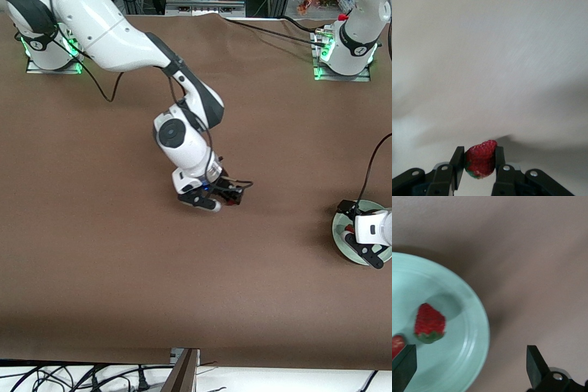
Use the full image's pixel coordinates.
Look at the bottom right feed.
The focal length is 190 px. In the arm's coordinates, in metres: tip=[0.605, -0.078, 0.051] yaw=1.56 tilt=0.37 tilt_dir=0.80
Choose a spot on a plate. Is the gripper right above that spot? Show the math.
Plate: at (468, 306)
Going straight down, the gripper lands at: (463, 321)
Error right in the picture ≈ 0.007 m
Error up in the picture ≈ 0.020 m
Picture right, in the arm's axes = (cos(yaw), sin(yaw)) = (cos(1.56), sin(1.56)) = (0.011, 1.000)
Picture up, in the arm's axes = (-sin(yaw), cos(yaw)) = (-1.000, 0.011)
Move = error right × picture right + error up × picture up = 0.007 × (0.011, 1.000) + 0.020 × (-1.000, 0.011) = (-0.020, 0.007) m
Target = tip + move = (0.605, -0.078) + (-0.020, 0.007) = (0.585, -0.071) m
Distance to move = √((-0.020)² + 0.007²) = 0.021 m
Lined up (within 0.02 m)? 0.021 ≥ 0.02, so no
